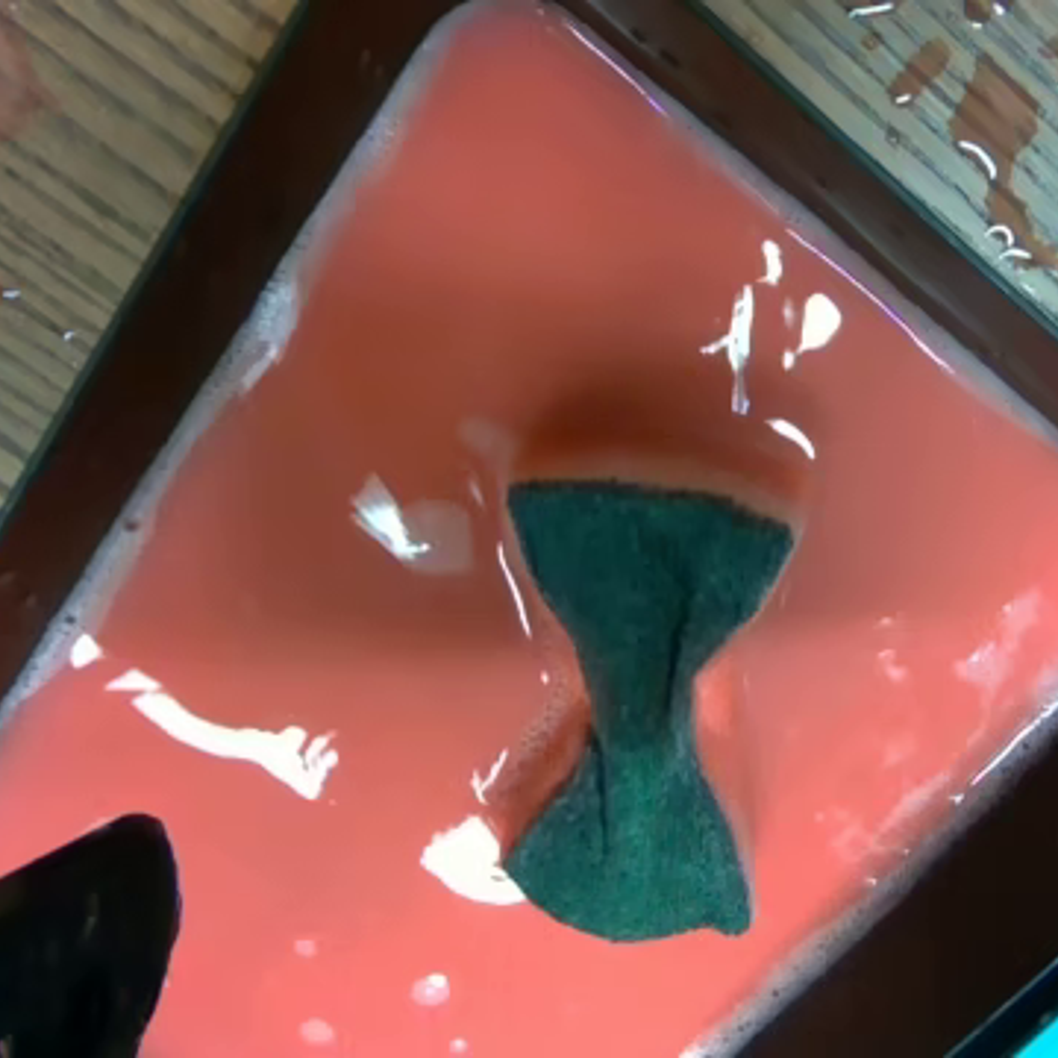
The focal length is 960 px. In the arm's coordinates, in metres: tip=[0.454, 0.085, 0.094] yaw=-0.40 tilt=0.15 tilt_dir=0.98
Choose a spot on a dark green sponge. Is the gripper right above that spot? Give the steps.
Dark green sponge: at (653, 559)
Going straight down, the gripper lands at: (624, 611)
Offset right in the image ≈ 0.005 m
Offset up in the image ≈ 0.010 m
Image right, in the arm's axes = (cos(yaw), sin(yaw)) = (cos(-0.40), sin(-0.40)) = (0.921, -0.389)
Image up, in the arm's axes = (-sin(yaw), cos(yaw)) = (0.389, 0.921)
Move = offset right * image right + offset up * image up = 0.005 * (0.921, -0.389) + 0.010 * (0.389, 0.921) = (0.008, 0.007) m
Goal = tip + move = (0.454, 0.085) + (0.008, 0.007) = (0.462, 0.092) m
Length of the move = sqrt(0.008^2 + 0.007^2) = 0.011 m
Lined up (within 0.02 m)? 0.011 < 0.02, so yes
